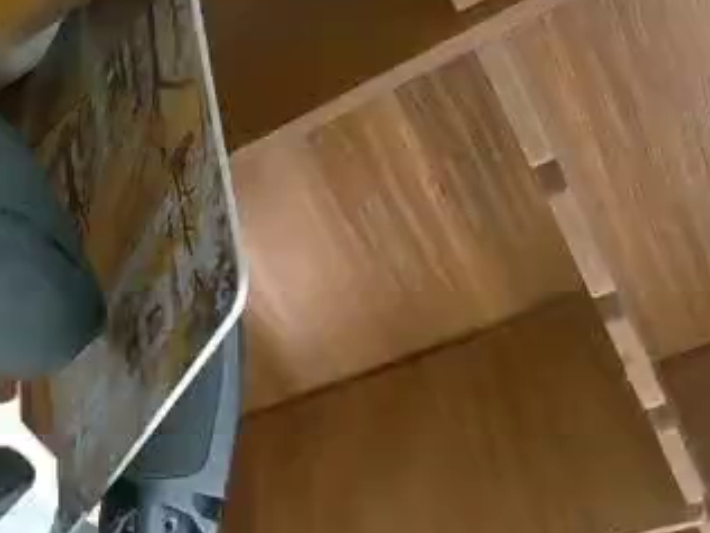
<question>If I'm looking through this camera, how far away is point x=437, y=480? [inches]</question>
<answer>Roughly 8.4 inches from the viewpoint.</answer>
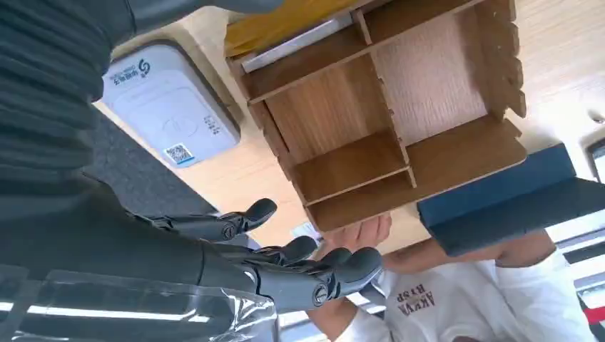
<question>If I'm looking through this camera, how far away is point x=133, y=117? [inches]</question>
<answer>Roughly 11.6 inches from the viewpoint.</answer>
